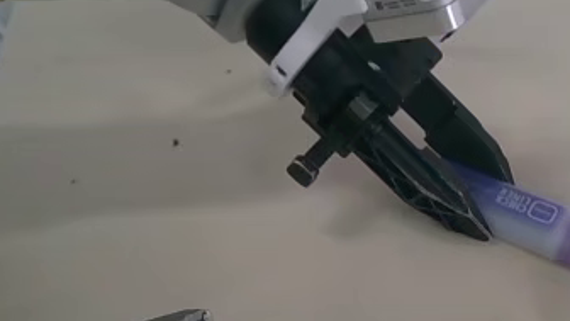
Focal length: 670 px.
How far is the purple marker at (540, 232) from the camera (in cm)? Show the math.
Actual size ≈ 2.4 cm
Opposite edges: (534, 251), (552, 202)
Size in the image = √((552 − 534)² + (251 − 202)²) = 52 px
Distance from the camera = focal length × actual size ÷ size in the image = 670 × 2.4 ÷ 52 = 30.9 cm
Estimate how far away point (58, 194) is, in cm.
32.1
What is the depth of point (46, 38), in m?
0.403
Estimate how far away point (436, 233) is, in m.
0.311
